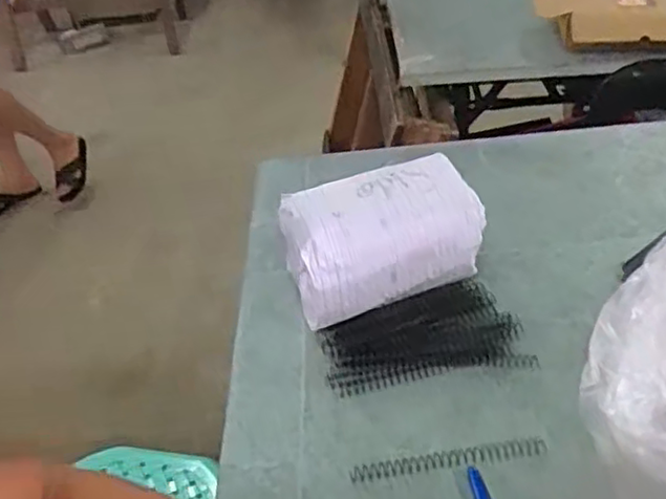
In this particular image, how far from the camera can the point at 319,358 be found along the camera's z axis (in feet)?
2.127

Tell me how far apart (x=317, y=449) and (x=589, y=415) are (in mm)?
221

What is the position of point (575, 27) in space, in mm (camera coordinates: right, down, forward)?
(475, -435, 1343)

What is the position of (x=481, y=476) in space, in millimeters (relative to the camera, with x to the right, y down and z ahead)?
(116, 177, 541)

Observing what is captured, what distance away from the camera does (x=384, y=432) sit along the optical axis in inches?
22.67

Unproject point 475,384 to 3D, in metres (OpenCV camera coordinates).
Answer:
(0.125, 0.118, 0.607)

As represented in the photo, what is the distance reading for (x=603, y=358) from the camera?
0.485 m

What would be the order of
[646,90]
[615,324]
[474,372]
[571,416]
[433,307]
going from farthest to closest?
1. [646,90]
2. [433,307]
3. [474,372]
4. [571,416]
5. [615,324]

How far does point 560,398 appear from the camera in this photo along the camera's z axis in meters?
0.577

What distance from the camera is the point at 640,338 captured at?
504mm

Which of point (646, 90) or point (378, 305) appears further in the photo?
point (646, 90)

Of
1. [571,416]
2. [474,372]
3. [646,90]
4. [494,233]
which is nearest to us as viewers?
[571,416]

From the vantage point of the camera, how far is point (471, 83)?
57.22 inches

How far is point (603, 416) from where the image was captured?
1.498 feet

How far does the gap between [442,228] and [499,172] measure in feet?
1.026

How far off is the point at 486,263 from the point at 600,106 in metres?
0.744

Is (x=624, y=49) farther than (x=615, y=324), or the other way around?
(x=624, y=49)

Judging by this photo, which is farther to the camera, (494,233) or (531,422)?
(494,233)

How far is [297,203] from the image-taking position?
2.206ft

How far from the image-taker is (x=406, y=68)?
141.1cm

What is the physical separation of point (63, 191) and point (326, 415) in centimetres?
242.2

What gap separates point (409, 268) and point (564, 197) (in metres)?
0.312

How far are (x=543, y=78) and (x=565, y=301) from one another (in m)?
0.890
